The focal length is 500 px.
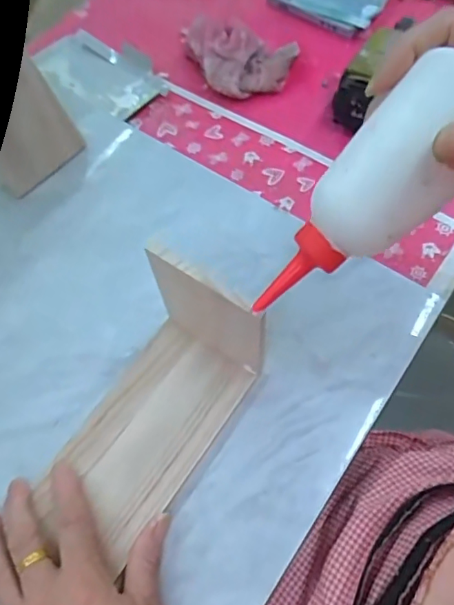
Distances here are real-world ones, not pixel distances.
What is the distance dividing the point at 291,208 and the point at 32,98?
262mm

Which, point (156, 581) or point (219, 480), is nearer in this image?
point (156, 581)

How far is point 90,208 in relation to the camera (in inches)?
18.49

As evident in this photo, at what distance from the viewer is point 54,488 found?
0.349 metres

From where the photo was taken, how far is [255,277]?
0.430m

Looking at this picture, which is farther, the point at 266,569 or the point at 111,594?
the point at 266,569

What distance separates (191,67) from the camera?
22.96 inches

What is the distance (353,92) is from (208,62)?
170 millimetres

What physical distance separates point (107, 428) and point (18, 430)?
0.234 feet

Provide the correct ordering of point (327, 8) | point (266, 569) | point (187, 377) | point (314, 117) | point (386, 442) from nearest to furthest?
point (266, 569) → point (187, 377) → point (386, 442) → point (314, 117) → point (327, 8)

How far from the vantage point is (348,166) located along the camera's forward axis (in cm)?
24.6

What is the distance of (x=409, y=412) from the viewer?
42.33 inches

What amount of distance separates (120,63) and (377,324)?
1.388 ft

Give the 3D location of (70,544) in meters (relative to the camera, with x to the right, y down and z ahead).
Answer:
(-0.098, 0.151, 0.311)

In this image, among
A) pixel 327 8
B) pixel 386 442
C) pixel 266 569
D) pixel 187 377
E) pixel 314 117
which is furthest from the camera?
pixel 327 8

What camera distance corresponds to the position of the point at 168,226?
0.460 m

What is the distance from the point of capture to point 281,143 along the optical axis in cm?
52.0

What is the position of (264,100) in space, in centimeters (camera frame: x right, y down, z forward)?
(4.1, -22.3, 54.6)

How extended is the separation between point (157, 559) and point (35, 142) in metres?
0.379

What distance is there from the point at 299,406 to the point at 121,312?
17.0 centimetres

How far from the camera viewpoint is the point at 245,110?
1.771 feet

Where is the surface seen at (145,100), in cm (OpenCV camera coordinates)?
(-9.2, -22.9, 56.0)

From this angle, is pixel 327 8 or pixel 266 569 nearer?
pixel 266 569
